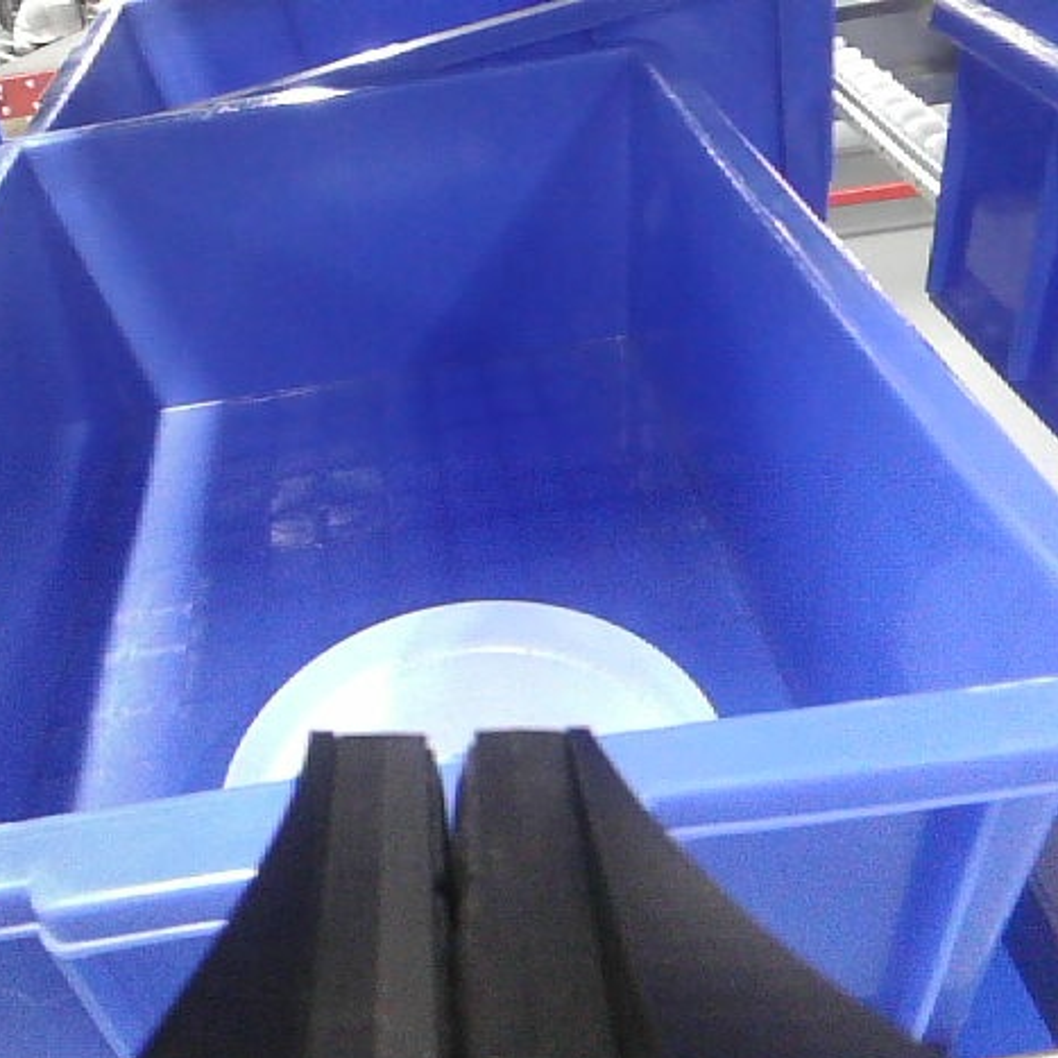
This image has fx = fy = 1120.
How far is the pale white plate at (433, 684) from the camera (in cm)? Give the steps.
True size ≈ 14.5 cm
Opposite edges: (262, 711), (656, 650)
Size in pixels = √((656 − 262)² + (711 − 650)²) = 399 px
Depth = focal length × true size ÷ size in pixels = 1120 × 14.5 ÷ 399 = 40.7 cm
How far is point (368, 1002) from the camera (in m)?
0.07
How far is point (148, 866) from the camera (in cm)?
22.5
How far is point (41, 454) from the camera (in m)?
0.55
